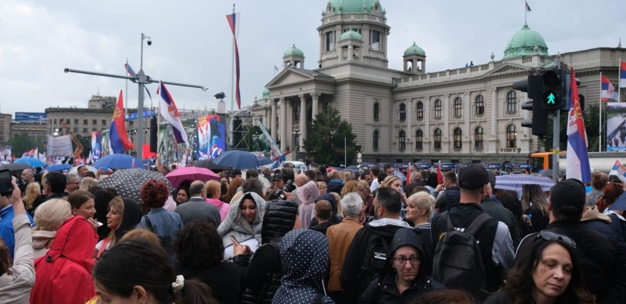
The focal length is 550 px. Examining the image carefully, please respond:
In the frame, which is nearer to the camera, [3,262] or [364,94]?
[3,262]

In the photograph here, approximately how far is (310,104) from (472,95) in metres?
20.2

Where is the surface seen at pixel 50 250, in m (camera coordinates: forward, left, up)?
(4.16, 2.00, -0.75)

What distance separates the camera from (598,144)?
40906 millimetres

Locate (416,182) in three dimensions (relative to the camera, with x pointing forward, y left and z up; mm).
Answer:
(11070, -2106, -620)

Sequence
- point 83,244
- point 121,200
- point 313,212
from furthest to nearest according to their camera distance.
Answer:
point 313,212, point 121,200, point 83,244

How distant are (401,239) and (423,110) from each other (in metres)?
63.1

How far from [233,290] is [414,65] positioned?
73.2 m

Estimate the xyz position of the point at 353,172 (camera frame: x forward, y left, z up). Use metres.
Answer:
(17.53, -1.30, -0.66)

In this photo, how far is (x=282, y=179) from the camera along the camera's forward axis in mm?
10734

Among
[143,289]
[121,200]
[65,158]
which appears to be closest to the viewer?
[143,289]

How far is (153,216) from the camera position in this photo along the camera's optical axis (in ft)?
18.6

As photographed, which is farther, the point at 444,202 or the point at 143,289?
the point at 444,202

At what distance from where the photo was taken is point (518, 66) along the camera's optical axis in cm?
5303

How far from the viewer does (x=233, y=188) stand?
29.6 feet

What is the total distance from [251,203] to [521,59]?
5397 cm

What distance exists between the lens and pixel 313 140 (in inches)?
2271

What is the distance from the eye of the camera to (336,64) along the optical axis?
66.0 metres

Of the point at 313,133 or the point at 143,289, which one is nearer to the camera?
the point at 143,289

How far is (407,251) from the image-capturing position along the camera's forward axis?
374cm

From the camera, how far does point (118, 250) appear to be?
254cm

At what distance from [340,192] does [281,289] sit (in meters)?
6.00

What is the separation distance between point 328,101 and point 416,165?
19.3 m
